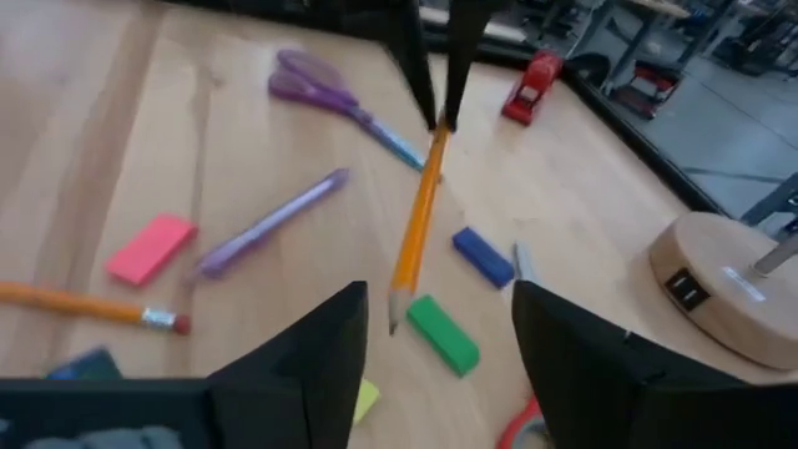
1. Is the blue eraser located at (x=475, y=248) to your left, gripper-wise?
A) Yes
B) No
B)
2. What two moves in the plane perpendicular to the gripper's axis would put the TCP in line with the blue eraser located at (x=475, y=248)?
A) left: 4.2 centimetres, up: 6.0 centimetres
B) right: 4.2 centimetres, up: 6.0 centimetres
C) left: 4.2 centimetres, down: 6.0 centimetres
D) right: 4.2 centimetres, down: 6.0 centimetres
D)
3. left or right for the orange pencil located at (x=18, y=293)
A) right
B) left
B)
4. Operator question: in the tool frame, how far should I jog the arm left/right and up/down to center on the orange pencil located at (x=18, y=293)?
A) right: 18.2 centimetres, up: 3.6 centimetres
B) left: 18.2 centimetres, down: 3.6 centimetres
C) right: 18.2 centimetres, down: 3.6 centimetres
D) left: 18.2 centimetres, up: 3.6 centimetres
B)
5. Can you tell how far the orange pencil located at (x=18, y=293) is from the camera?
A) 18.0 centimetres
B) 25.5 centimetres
A)
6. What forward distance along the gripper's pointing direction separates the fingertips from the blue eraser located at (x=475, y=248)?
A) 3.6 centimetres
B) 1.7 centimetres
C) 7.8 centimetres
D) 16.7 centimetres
D)
